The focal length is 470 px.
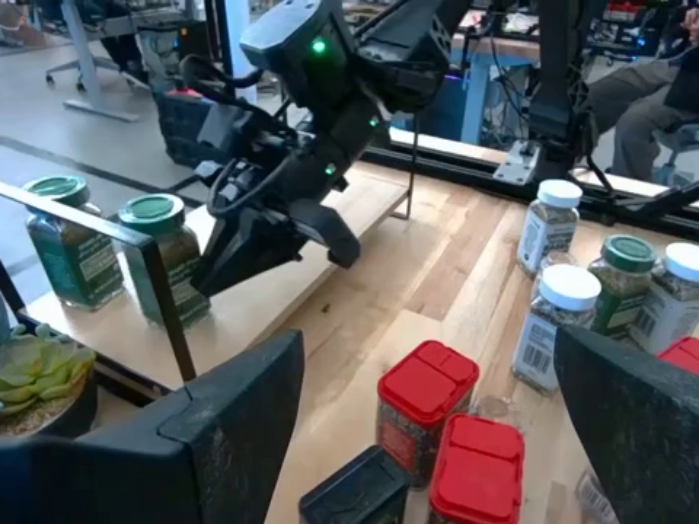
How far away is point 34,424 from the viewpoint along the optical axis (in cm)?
30.6

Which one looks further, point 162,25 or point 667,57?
point 162,25

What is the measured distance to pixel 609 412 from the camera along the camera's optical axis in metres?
0.080

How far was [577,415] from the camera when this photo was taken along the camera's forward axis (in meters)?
0.092

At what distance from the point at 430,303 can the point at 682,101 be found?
2.176 meters

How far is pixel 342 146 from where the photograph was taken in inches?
15.20

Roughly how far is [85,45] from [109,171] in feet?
4.649

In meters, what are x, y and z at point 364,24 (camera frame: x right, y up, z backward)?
(0.014, 0.208, -0.411)

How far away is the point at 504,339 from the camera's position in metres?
0.458

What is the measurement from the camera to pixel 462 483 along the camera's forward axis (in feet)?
0.818

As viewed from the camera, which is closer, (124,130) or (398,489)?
(398,489)

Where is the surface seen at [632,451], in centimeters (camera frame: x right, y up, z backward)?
(4.7, -3.1, -7.4)

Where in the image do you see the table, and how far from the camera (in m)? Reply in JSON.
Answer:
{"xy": [414, 270], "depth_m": 0.555}

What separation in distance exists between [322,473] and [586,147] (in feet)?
1.817

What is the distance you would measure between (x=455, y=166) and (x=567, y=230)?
30.0 cm

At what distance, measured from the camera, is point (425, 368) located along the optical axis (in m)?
0.318

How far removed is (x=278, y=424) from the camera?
0.291ft

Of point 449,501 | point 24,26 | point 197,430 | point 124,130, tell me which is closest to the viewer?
point 197,430
